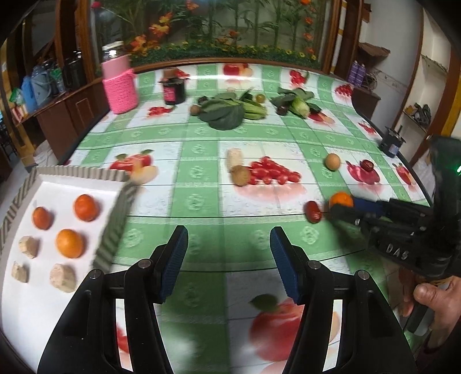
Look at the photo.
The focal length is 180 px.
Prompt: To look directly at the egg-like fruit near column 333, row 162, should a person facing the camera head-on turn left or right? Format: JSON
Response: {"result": "left"}

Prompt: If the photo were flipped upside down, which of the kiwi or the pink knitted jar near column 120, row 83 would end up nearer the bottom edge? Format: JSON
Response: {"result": "the pink knitted jar"}

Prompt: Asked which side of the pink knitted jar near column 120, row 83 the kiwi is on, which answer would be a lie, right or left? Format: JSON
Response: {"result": "left"}

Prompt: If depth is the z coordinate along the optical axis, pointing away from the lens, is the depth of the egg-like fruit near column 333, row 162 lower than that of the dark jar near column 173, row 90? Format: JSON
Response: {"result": "yes"}

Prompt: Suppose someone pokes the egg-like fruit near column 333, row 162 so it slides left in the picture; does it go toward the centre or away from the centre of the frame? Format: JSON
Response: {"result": "toward the centre"}

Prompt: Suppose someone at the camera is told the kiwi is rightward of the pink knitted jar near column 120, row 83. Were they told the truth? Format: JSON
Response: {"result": "yes"}

